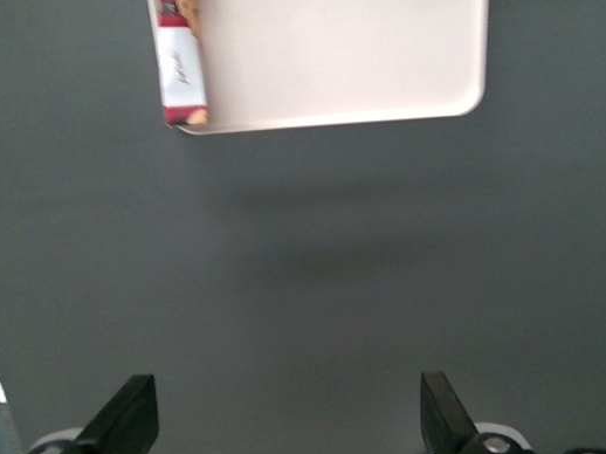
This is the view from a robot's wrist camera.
Please report the distance between the lens and the spot at pixel (x=76, y=390).
A. 102 cm B. 40 cm C. 64 cm D. 25 cm
C. 64 cm

Please tell me the depth of the spot at pixel (x=407, y=273) as seen from the camera.
A. 60 cm B. 500 cm C. 247 cm D. 122 cm
A. 60 cm

The spot at pixel (x=289, y=35) and the spot at pixel (x=201, y=435): which is further from the camera?
A. the spot at pixel (x=289, y=35) B. the spot at pixel (x=201, y=435)
B. the spot at pixel (x=201, y=435)

From the camera, how far is the spot at pixel (x=102, y=439)?
A. 7 cm B. 11 cm C. 20 cm D. 34 cm
B. 11 cm

The spot at pixel (x=597, y=330) is how far from the camera?
A. 219 cm B. 63 cm C. 117 cm
B. 63 cm

Is the gap between the camera and the spot at pixel (x=366, y=392) smaller than 27 cm?
A. Yes B. No
B. No

